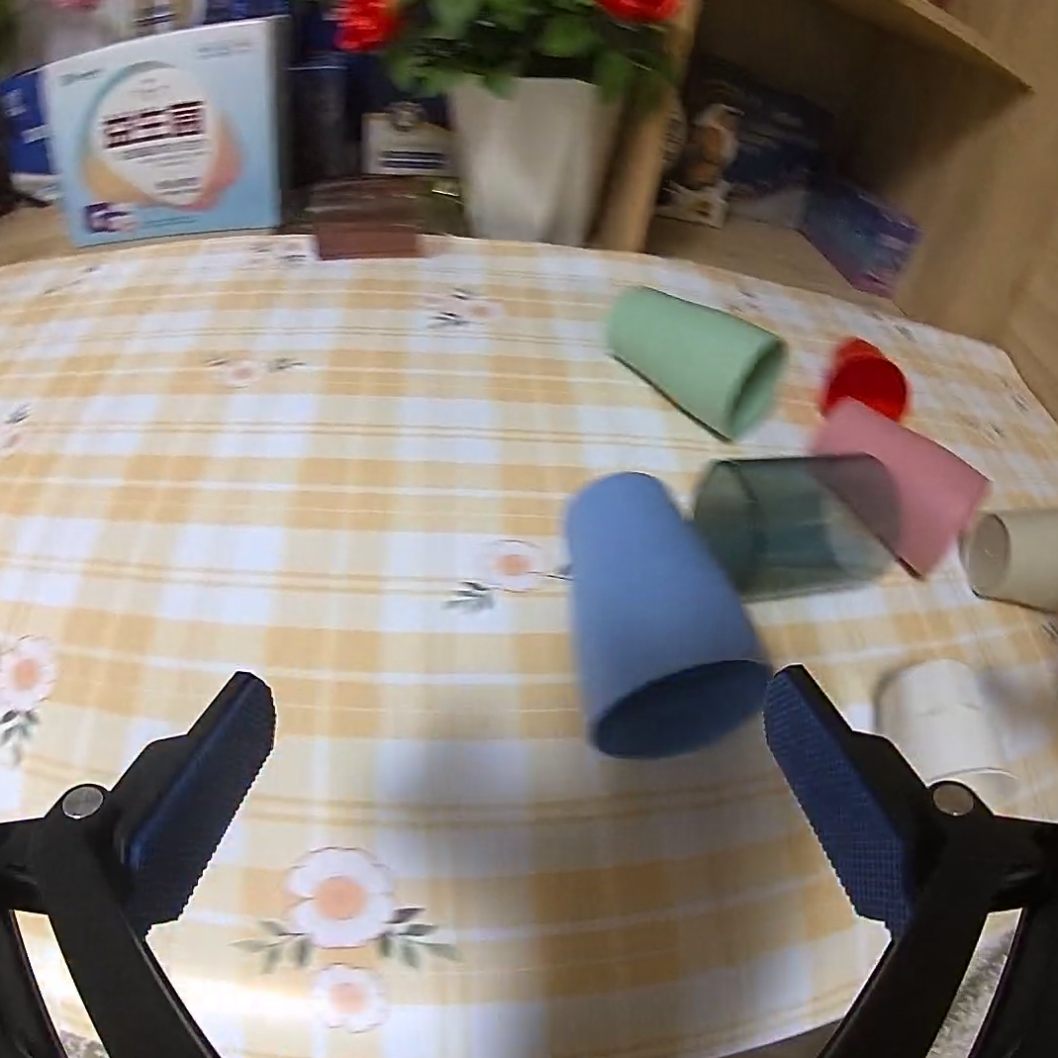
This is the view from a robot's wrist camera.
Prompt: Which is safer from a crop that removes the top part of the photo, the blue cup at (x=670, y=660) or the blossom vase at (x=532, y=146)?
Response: The blue cup.

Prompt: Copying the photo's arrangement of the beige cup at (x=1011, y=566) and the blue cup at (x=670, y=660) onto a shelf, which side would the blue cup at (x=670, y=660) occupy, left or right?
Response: Left.

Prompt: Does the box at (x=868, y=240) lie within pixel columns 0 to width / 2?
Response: No.

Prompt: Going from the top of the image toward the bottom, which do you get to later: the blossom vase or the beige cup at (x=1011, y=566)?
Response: The beige cup.

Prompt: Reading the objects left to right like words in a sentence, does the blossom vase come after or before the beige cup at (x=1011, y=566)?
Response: Before.

